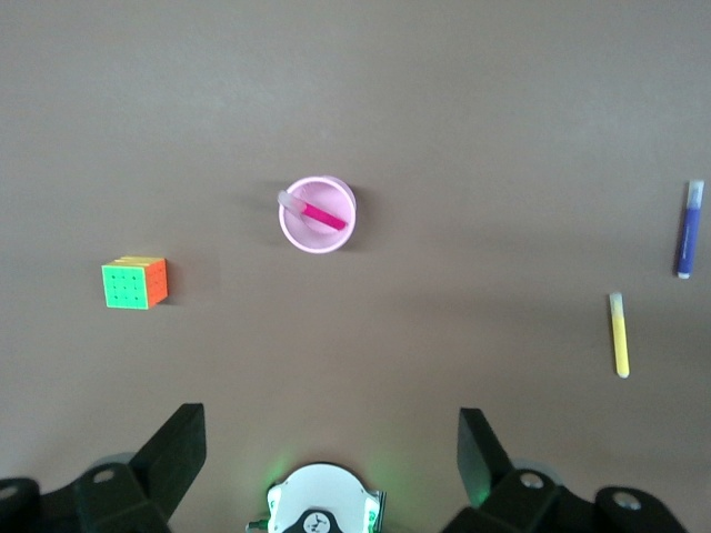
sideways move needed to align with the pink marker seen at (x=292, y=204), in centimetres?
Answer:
Left by 6.6 cm.
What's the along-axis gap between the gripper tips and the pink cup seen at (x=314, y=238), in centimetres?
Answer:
About 41.5 cm.
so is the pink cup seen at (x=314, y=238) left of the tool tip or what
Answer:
Yep.
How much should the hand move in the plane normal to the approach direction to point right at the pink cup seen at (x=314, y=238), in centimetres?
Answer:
Left by 4.8 cm, then up by 7.0 cm.
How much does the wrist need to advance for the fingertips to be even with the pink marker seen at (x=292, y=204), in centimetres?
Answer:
About 34.6 cm.
